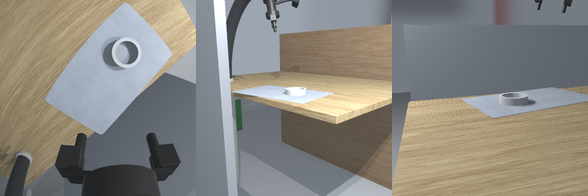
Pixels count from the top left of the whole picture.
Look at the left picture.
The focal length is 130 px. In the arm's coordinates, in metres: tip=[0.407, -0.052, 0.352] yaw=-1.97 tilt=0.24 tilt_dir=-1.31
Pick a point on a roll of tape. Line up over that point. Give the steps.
Roll of tape: at (137, 52)
Going straight down, the gripper lands at: (95, 80)
Gap right in the image ≈ 0.137 m
Gap up in the image ≈ 0.095 m
Image right, in the arm's axes = (cos(yaw), sin(yaw)) = (cos(-1.97), sin(-1.97)) = (-0.389, -0.921)
Image up, in the arm's axes = (-sin(yaw), cos(yaw)) = (0.921, -0.389)
Move = gap right · image right + gap up · image up = 0.137 · (-0.389, -0.921) + 0.095 · (0.921, -0.389) = (0.034, -0.163) m
New position = tip + move = (0.407, -0.052) + (0.034, -0.163) = (0.441, -0.215) m
Distance to move = √(0.034² + (-0.163)²) = 0.167 m
Lined up before moving (within 0.02 m)? 0.167 ≥ 0.02, so no
